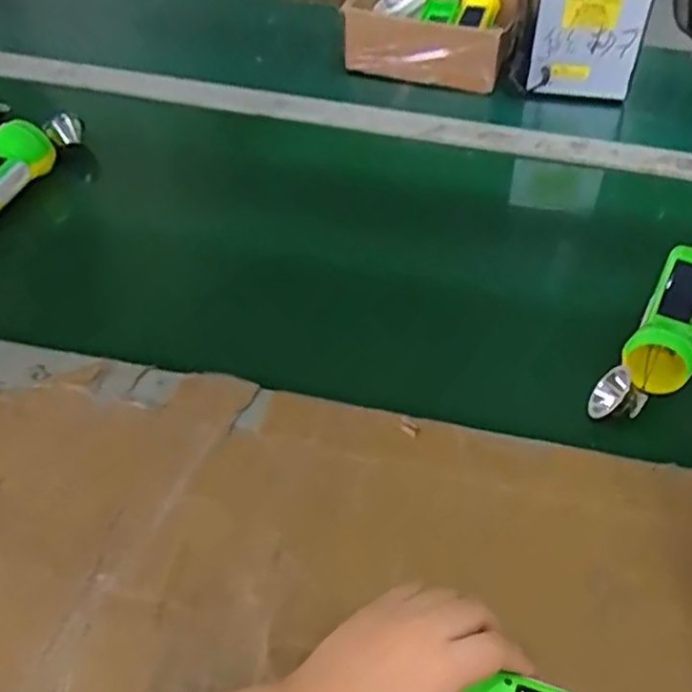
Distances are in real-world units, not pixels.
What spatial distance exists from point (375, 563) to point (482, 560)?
0.07m

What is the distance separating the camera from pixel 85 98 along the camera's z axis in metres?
0.93

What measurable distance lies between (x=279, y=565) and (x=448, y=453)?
0.14 meters

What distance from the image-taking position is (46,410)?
518 mm

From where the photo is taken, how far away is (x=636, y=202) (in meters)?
1.11

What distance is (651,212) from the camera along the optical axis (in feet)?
3.65

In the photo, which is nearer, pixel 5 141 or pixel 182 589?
pixel 182 589

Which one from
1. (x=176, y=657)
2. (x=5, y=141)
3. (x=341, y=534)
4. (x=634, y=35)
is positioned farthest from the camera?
(x=634, y=35)

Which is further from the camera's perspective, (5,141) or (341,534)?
(5,141)

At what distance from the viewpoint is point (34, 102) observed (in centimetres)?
92.3

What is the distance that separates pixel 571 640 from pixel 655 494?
0.382ft

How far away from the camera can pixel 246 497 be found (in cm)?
45.7

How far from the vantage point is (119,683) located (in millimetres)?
376

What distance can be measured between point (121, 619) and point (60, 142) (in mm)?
533

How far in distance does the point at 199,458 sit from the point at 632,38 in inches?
26.57

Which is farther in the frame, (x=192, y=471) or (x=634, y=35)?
(x=634, y=35)

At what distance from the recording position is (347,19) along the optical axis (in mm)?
853

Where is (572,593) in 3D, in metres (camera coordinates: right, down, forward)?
(0.139, 0.152, 0.394)

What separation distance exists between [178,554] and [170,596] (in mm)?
27

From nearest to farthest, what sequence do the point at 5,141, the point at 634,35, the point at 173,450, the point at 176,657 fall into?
the point at 176,657 → the point at 173,450 → the point at 5,141 → the point at 634,35

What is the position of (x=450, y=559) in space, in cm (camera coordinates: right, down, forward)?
(6.6, 13.5, 41.7)

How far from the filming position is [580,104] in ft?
2.75

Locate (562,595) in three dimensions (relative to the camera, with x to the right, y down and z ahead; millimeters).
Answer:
(133, 153, 394)
